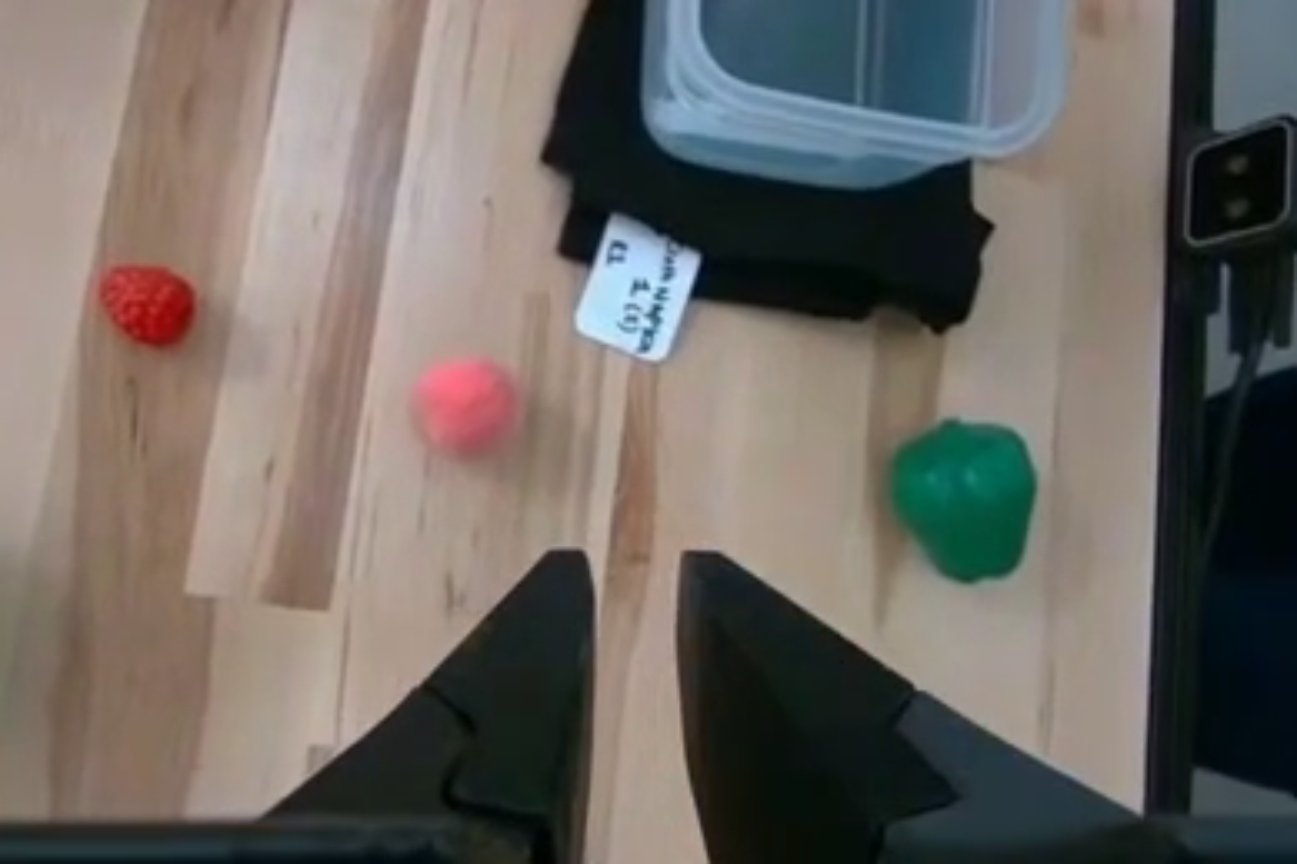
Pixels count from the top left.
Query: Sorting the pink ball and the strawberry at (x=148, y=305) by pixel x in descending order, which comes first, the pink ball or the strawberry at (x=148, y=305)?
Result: the pink ball
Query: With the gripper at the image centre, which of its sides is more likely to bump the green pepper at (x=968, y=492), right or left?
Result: right
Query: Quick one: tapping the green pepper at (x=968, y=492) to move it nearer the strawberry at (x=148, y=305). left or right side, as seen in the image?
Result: right
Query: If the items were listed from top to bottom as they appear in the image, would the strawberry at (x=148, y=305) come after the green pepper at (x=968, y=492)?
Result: no
